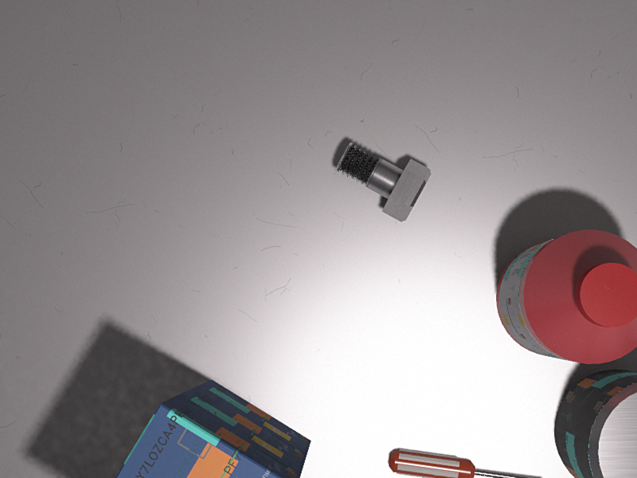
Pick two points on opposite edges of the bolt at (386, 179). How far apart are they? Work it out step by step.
Actual size ≈ 5.2 cm
Opposite edges: (343, 156), (418, 197)
Apparent size = √((418 - 343)² + (197 - 156)²) = 85 px
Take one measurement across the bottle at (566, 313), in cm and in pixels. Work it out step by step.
Actual size ≈ 6.3 cm
Opposite edges: (566, 234), (566, 359)
Apparent size = 359 - 234 = 125 px
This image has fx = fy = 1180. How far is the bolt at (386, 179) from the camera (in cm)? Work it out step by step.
Distance = focal length · actual size / apparent size = 1180 · 5.2 / 85 = 72.2 cm
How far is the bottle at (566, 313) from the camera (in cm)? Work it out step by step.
Distance = focal length · actual size / apparent size = 1180 · 6.3 / 125 = 59.5 cm
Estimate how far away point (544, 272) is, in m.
0.59
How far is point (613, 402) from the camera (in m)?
0.60
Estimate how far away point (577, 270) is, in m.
0.57
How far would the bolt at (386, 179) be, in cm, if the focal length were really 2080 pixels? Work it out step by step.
Distance = focal length · actual size / apparent size = 2080 · 5.2 / 85 = 127.2 cm
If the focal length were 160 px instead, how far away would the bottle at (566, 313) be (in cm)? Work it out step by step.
Distance = focal length · actual size / apparent size = 160 · 6.3 / 125 = 8.1 cm
